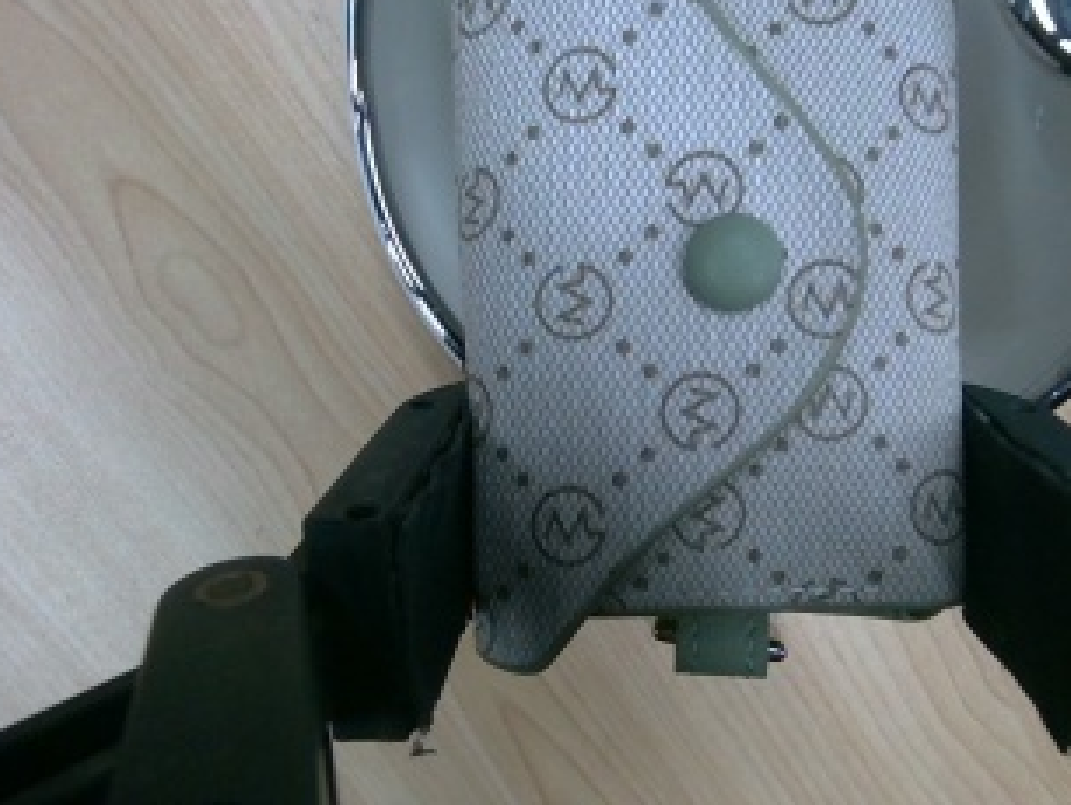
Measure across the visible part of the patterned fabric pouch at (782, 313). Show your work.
Real size ≈ 5.5 cm
Endpoints: (466, 319), (956, 311)
Apparent size = √((956 − 466)² + (319 − 311)²) = 490 px
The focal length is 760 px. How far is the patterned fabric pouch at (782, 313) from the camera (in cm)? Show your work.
Depth = focal length × real size / apparent size = 760 × 5.5 / 490 = 8.5 cm
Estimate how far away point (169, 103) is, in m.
0.174
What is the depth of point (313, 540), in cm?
6.6
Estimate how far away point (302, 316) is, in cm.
18.7
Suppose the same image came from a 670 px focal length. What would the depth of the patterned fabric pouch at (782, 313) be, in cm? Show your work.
Depth = focal length × real size / apparent size = 670 × 5.5 / 490 = 7.5 cm
